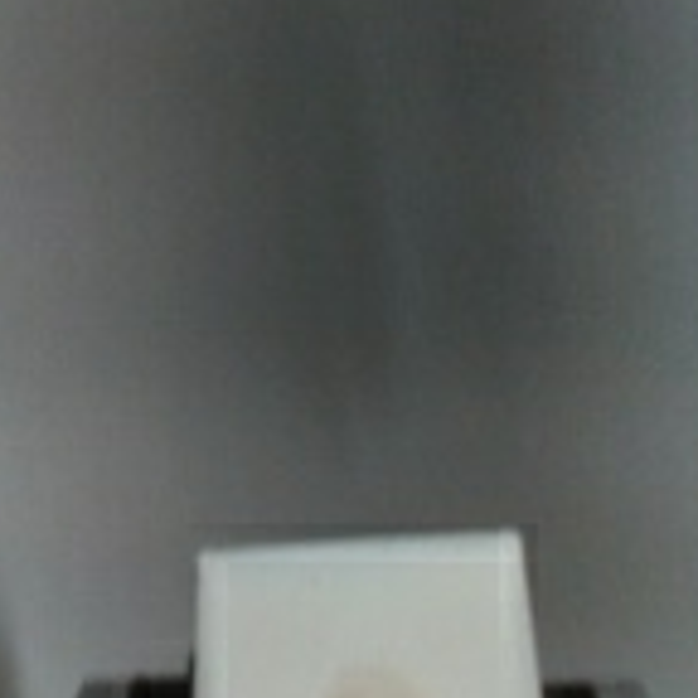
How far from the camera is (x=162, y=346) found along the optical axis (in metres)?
0.116

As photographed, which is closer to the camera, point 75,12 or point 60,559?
point 75,12

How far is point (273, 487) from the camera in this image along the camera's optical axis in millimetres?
121

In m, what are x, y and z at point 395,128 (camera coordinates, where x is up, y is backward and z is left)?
(0.018, -0.108, -0.006)

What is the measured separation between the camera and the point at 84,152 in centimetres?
10.9

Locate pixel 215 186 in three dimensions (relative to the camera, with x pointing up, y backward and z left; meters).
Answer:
(0.013, -0.110, 0.019)

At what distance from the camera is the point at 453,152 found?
10.9cm

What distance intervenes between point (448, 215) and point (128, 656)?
69mm

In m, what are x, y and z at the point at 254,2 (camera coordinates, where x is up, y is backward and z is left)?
(0.027, -0.104, 0.013)

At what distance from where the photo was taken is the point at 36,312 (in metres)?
0.115

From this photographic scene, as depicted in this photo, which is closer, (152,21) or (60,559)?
(152,21)

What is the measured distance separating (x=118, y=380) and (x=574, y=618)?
7.4cm

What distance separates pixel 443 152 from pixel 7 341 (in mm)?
68

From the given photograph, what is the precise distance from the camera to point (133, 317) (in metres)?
0.115

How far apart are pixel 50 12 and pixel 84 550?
1.97 inches

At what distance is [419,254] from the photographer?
112 mm

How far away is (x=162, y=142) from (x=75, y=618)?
0.168 ft

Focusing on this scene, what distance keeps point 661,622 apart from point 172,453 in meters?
0.077

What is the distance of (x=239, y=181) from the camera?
0.110m

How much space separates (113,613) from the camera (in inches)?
5.03
